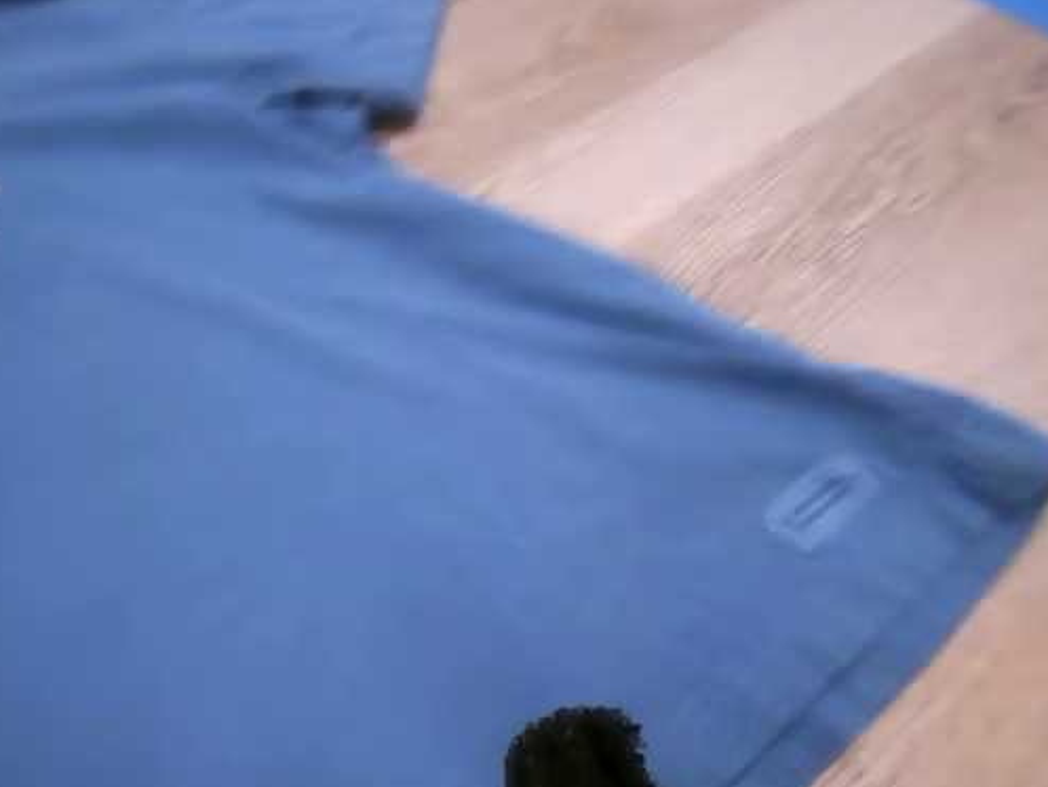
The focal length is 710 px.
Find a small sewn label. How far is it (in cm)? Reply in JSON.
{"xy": [821, 501], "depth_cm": 21.9}
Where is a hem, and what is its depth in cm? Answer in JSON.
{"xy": [863, 688], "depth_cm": 19.9}
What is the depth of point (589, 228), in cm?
26.8
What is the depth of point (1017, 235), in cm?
25.6
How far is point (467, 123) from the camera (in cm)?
29.3
